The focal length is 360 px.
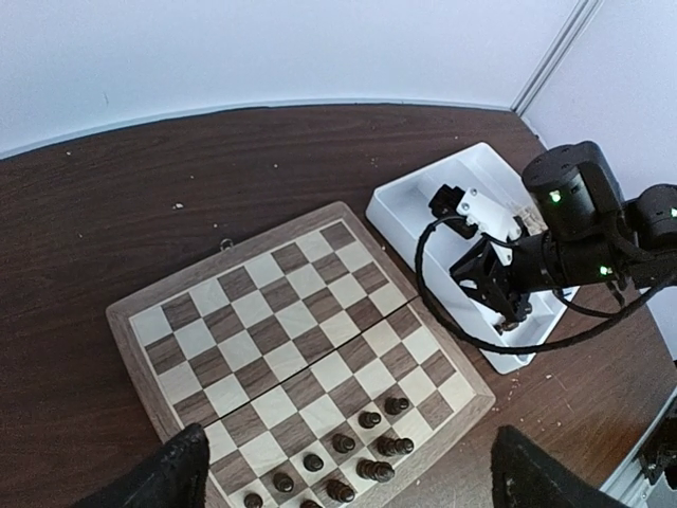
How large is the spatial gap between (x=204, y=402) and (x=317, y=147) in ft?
1.214

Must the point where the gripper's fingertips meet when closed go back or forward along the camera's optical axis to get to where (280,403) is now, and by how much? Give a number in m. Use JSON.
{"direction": "forward", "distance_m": 0.194}

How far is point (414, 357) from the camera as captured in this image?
1.115 feet

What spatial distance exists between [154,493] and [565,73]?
0.941 metres

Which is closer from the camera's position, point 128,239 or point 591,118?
point 128,239

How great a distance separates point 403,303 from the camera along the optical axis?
14.51 inches

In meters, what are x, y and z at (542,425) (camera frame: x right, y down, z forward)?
(0.235, 0.196, 0.358)

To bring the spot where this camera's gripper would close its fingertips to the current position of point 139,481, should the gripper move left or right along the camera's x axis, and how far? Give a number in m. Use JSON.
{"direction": "left", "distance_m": 0.047}

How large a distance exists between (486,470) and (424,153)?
46.2 centimetres

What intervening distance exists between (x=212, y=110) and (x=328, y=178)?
8.68 inches

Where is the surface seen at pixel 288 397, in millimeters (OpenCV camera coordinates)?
(-52, 115, 291)

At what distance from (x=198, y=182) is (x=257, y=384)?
26.3 centimetres

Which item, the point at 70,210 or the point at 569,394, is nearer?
the point at 70,210

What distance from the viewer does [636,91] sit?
0.502 metres

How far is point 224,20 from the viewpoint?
0.390 meters

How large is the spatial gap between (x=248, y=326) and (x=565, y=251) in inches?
11.50

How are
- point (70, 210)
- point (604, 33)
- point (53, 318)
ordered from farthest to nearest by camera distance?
point (604, 33) > point (70, 210) > point (53, 318)

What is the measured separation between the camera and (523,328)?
0.416m

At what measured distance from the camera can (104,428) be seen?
9.85 inches

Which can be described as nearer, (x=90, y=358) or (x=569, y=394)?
(x=90, y=358)

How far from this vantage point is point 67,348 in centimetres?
27.3

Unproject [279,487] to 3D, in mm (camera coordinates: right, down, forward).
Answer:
(-55, 179, 245)

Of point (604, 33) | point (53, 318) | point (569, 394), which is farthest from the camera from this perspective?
point (604, 33)

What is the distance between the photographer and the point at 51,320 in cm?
28.0

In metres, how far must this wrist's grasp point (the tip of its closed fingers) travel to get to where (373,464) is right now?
0.187

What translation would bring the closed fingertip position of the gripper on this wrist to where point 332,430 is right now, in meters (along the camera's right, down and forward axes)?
(-0.014, 0.091, 0.193)

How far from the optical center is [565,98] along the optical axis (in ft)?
2.180
